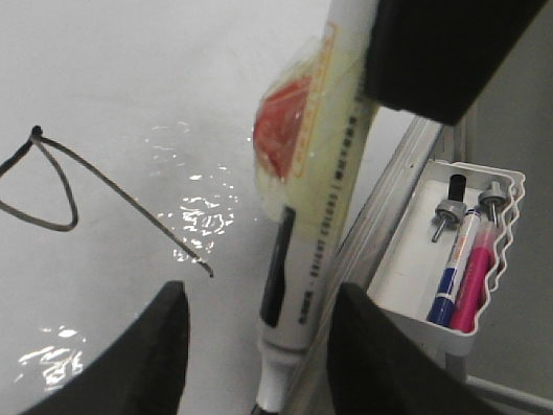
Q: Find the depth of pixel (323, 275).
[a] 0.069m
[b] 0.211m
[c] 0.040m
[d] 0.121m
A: [d] 0.121m
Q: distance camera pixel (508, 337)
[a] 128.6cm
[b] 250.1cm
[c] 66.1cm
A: [a] 128.6cm
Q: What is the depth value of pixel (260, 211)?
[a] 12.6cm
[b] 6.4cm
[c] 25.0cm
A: [c] 25.0cm
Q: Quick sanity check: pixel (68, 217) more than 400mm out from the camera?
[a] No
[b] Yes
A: [a] No
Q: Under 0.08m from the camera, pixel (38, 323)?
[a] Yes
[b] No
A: [b] No
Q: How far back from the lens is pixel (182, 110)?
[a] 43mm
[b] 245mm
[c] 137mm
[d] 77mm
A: [b] 245mm
